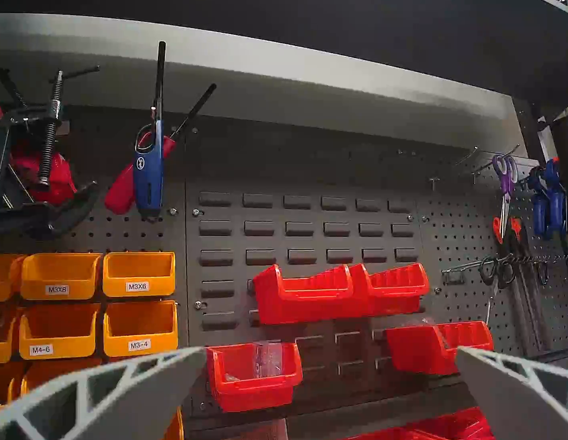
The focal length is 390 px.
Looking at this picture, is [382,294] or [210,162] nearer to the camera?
[382,294]

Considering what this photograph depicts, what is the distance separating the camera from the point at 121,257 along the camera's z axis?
0.564 m

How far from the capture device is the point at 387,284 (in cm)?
62.7

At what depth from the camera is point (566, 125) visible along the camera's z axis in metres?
0.777

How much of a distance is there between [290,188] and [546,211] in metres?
0.605

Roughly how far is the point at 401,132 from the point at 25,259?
858 millimetres

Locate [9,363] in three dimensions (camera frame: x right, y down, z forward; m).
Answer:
(-0.359, 0.180, 0.471)

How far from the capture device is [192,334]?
0.590 m

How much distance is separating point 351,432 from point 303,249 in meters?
0.324

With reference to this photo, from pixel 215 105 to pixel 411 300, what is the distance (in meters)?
0.587

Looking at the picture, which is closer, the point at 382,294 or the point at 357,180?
the point at 382,294

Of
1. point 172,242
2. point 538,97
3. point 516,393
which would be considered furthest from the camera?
point 538,97

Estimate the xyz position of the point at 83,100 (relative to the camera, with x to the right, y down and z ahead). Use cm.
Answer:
(-40.0, -23.9, 77.3)

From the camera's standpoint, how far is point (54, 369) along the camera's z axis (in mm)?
485

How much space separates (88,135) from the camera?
2.102 feet

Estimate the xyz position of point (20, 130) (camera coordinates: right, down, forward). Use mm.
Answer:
(-338, -116, 485)

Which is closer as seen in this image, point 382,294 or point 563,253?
point 382,294

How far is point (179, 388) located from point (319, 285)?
494 millimetres

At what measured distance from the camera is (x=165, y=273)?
1.865ft

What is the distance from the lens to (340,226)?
28.37 inches

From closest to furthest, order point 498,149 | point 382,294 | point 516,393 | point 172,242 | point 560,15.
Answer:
1. point 516,393
2. point 382,294
3. point 172,242
4. point 560,15
5. point 498,149

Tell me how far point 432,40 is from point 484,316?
1.954ft

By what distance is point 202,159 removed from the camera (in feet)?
2.241
